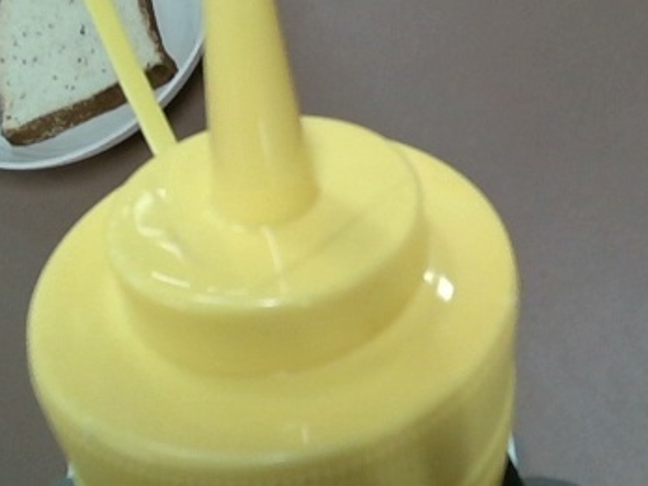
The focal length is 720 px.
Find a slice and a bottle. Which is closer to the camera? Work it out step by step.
Slice: pixel (51, 66), depth ≈ 42.5 cm
Bottle: pixel (269, 330), depth ≈ 6.8 cm
Compare the depths: 6.8 < 42.5
Closer to the camera: bottle
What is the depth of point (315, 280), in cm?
6.9
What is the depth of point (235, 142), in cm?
7.4
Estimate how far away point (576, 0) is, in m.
0.391
